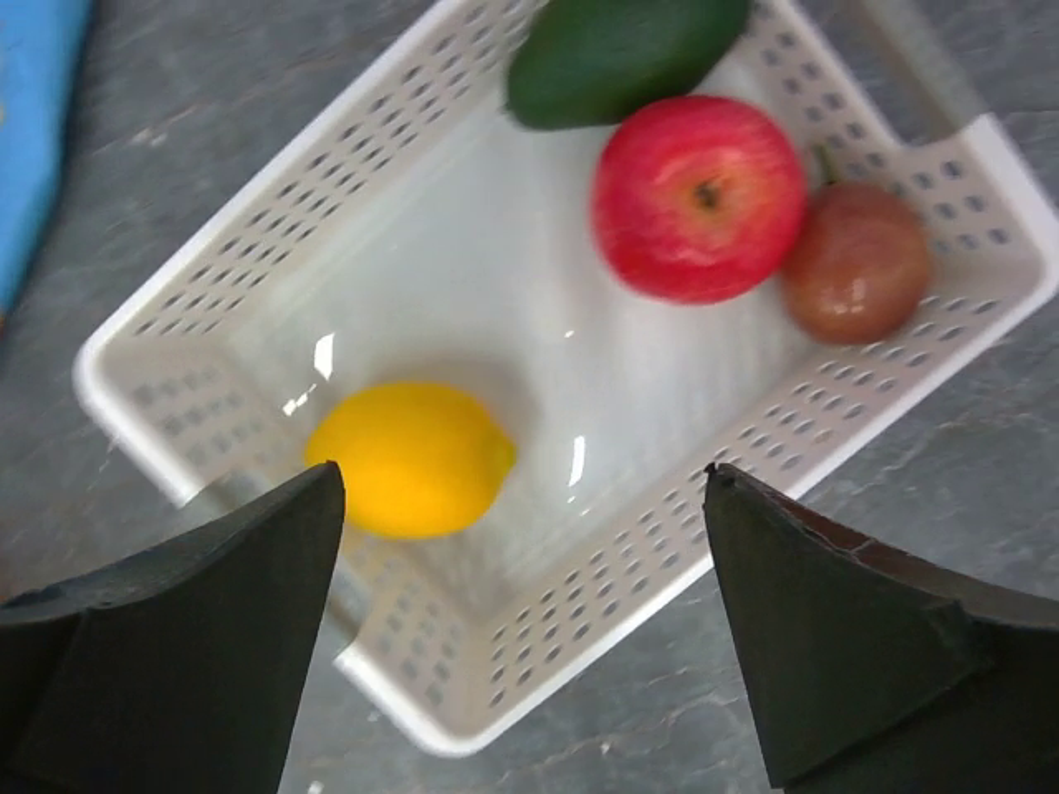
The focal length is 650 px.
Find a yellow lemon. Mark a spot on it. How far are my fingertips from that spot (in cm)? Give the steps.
Where the fingertips would meet: at (521, 472), depth: about 14.9 cm
Yellow lemon: at (411, 460), depth: about 25.3 cm
Ahead = object depth - fingertip depth = 25.3 - 14.9 = 10.4 cm
Right of the fingertips: about -4.4 cm
Down from the fingertips: about 0.7 cm
Straight-line distance = sqrt(ahead^2 + right^2 + down^2) = sqrt(10.4^2 + (-4.4)^2 + 0.7^2) = 11.3 cm
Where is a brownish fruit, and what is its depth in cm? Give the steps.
Location: (857, 263)
Opposite edges: (826, 342), (891, 192)
Apparent size = sqrt((891 - 826)^2 + (342 - 192)^2) = 163 px
True size: about 6.2 cm
Distance from the camera = focal length * true size / apparent size = 650 * 6.2 / 163 = 24.7 cm
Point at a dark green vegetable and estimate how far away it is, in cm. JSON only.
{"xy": [618, 53], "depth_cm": 23.1}
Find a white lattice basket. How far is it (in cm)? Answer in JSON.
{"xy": [497, 662], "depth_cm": 28.0}
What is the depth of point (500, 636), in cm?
30.3
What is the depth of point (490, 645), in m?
0.299
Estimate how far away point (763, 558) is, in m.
0.112
